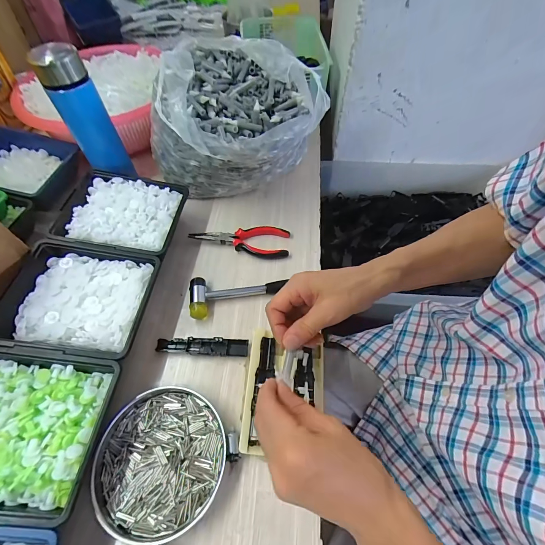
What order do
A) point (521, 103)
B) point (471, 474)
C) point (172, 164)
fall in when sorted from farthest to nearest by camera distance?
point (521, 103)
point (172, 164)
point (471, 474)

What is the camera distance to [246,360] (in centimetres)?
38.2

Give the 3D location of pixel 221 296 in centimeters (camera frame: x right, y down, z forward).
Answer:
(-7.4, 3.4, 42.7)

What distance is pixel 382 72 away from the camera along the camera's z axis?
1.816 feet

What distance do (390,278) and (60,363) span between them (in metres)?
0.37

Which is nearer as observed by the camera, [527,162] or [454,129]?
[527,162]

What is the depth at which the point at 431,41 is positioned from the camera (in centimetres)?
50.8

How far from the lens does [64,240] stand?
407mm

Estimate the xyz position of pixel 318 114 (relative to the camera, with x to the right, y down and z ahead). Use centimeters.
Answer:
(7.2, -24.7, 46.4)

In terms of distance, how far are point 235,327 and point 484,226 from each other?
1.066 feet

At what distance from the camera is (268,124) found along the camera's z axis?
43.8 centimetres

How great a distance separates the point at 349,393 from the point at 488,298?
229mm

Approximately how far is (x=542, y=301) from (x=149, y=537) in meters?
0.41

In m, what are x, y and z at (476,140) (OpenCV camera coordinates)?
(0.437, -0.282, 0.635)

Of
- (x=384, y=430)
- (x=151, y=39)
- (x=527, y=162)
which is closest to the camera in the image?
(x=527, y=162)

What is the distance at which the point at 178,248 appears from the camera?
49.3 cm

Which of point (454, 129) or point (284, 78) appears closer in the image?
point (284, 78)

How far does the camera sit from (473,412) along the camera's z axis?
0.32m

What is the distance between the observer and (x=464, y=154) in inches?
26.13

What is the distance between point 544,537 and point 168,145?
0.58 metres

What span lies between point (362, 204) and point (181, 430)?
0.64 meters

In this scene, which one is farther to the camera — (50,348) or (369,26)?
(369,26)

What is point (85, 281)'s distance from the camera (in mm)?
391
